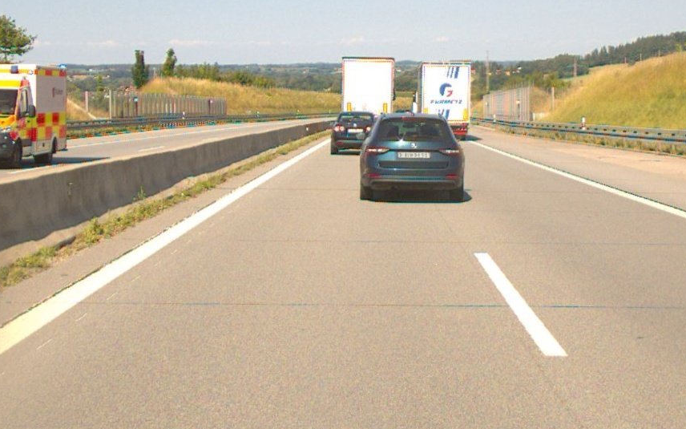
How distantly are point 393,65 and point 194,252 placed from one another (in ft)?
163

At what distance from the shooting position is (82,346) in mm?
8576

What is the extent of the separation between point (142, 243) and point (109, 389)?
7.88 meters

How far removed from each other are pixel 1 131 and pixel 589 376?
31574 millimetres

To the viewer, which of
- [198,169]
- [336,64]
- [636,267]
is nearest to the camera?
[636,267]

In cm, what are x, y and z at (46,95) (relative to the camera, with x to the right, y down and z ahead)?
(-889, -343, 3922)

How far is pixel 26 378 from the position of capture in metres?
7.52

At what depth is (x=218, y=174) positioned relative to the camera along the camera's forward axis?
27.6 m

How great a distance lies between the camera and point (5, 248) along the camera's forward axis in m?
12.5

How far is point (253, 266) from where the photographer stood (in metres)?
12.8

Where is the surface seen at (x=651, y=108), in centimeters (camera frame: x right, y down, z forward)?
(1502, -487, 6234)

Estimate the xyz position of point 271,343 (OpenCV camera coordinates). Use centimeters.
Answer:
(-47, 80, 854)

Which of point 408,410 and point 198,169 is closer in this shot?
point 408,410

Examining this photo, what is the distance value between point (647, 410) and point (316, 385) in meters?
1.87

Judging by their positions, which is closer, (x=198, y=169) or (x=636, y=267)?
(x=636, y=267)

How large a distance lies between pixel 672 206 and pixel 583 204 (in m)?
1.49

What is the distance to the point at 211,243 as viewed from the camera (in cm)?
1509

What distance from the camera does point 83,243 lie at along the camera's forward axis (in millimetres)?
14835

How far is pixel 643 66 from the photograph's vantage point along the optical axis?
77.0m

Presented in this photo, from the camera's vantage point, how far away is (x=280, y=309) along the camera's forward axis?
33.7ft

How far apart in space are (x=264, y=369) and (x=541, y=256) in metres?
6.57

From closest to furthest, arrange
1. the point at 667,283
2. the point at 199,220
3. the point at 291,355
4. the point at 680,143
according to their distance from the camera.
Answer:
1. the point at 291,355
2. the point at 667,283
3. the point at 199,220
4. the point at 680,143

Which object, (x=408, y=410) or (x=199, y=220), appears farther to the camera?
(x=199, y=220)
